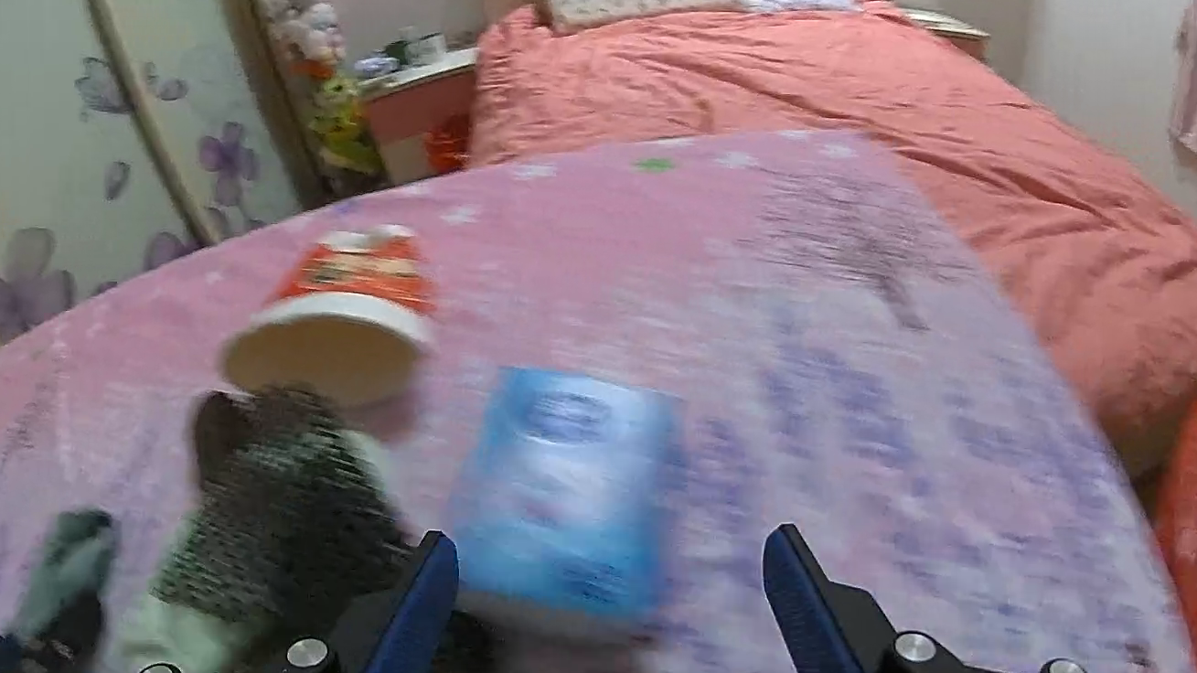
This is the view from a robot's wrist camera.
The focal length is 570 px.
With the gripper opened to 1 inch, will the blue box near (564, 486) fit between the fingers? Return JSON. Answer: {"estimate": false}
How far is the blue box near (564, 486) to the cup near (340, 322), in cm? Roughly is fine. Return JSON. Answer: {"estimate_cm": 11}
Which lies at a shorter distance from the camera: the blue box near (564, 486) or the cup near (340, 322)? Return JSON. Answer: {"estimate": "blue box"}
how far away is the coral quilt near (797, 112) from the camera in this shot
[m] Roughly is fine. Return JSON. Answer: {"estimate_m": 0.96}
